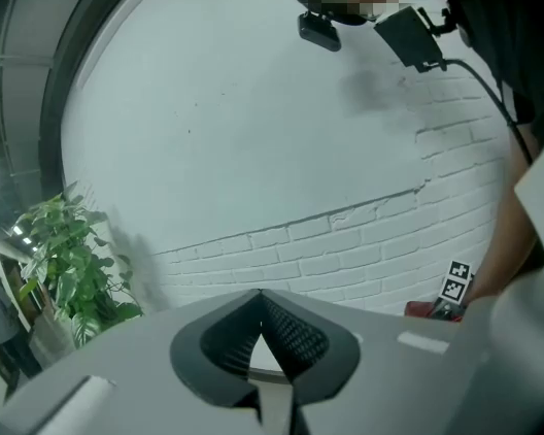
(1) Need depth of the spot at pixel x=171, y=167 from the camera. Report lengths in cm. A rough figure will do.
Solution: 49 cm
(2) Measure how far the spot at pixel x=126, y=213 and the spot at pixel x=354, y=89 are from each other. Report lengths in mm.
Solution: 1114 mm
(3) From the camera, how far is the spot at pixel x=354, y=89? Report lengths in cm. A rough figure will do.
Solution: 28 cm
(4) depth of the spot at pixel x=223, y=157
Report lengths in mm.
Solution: 424 mm
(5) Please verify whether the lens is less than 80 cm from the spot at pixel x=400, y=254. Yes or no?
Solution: yes
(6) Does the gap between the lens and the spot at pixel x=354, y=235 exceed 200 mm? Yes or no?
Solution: yes
